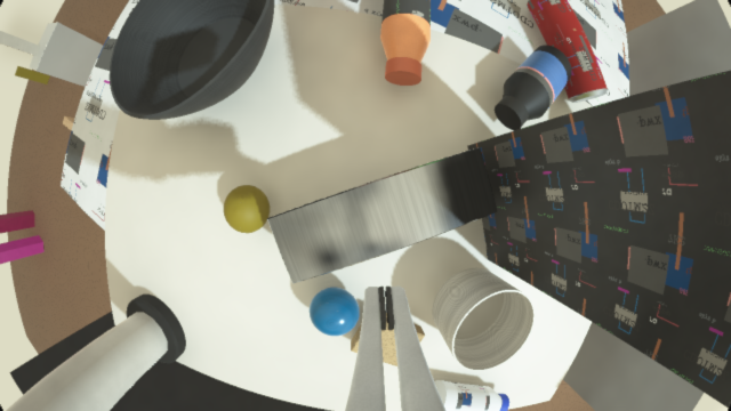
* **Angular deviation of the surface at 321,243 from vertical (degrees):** 90
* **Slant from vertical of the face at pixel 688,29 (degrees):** 0
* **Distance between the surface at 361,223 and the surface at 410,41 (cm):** 14.5
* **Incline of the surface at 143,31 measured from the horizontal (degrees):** 72
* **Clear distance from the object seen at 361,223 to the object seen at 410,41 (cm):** 6.6
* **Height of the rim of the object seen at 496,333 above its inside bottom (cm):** 5.3
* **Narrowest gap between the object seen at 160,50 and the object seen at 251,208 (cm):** 6.9
